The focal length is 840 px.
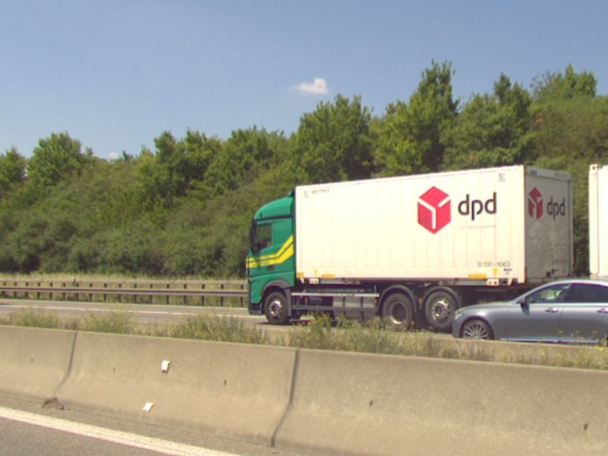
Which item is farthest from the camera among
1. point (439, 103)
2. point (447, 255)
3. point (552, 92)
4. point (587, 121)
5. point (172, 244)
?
point (552, 92)

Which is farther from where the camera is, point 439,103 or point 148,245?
point 148,245

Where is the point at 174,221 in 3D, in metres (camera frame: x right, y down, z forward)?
(-9.12, -0.39, 59.85)

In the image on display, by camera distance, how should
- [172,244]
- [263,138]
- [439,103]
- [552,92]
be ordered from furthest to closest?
1. [263,138]
2. [552,92]
3. [172,244]
4. [439,103]

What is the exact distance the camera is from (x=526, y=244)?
19146 millimetres

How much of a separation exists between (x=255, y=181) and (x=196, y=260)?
30.6ft

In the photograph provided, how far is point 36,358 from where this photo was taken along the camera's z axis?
9.95 meters

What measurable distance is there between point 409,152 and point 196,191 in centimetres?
1896

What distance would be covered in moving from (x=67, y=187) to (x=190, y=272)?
31.7 meters

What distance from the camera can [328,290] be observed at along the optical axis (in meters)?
23.4

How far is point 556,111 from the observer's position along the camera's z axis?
51.6 metres

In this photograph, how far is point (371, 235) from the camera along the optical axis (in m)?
22.3

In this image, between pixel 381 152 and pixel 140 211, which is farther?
pixel 140 211

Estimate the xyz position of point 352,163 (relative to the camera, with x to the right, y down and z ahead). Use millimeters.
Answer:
(3317, -4210, 56389)

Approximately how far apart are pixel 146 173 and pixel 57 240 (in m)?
9.04

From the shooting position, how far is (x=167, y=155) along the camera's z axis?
6544cm

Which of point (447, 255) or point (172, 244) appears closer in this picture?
point (447, 255)

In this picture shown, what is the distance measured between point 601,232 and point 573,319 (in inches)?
172

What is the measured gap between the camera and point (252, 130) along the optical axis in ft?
250

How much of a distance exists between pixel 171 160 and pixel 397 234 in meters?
45.1

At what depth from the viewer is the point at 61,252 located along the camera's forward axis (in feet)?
216

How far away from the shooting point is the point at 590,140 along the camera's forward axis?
43.2 m

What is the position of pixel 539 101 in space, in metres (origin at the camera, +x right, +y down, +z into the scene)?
(16.36, -8.50, 57.58)
